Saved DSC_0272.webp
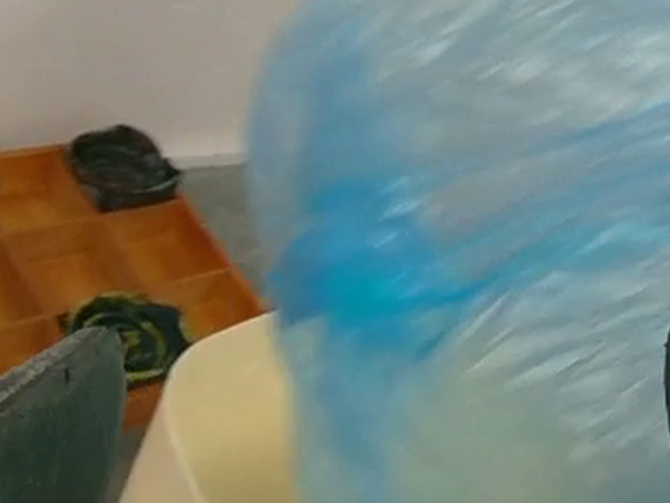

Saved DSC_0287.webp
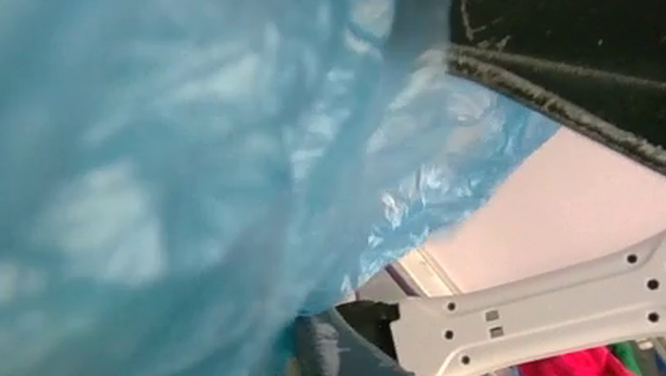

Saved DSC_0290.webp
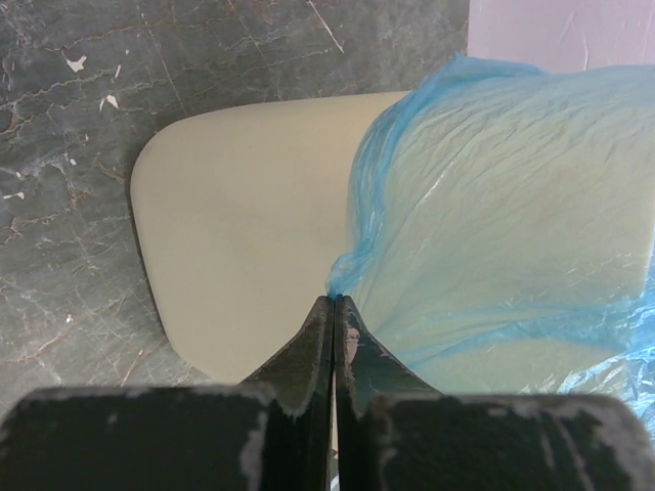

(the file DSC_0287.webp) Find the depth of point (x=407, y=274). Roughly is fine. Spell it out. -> Seventy-nine centimetres.
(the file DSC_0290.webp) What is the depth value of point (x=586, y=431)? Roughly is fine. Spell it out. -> Three centimetres.
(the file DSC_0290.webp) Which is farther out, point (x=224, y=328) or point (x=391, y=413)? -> Point (x=224, y=328).
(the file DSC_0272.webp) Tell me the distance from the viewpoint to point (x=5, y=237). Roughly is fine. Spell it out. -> Seventy-five centimetres.
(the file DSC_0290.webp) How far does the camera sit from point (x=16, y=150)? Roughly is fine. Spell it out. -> Twenty-two centimetres.
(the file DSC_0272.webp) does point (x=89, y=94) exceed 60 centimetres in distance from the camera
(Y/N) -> Y.
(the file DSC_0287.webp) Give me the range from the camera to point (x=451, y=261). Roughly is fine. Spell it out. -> Eighty-four centimetres.
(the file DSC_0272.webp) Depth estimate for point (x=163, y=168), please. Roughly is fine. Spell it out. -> Eighty-four centimetres.
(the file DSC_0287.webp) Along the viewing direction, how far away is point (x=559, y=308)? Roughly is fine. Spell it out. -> Forty-five centimetres.
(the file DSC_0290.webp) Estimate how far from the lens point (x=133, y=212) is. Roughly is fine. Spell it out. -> Twenty-eight centimetres.
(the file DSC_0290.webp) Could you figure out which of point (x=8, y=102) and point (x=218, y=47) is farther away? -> Point (x=218, y=47).
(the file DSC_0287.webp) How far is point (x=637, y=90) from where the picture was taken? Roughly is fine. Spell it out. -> Nine centimetres.
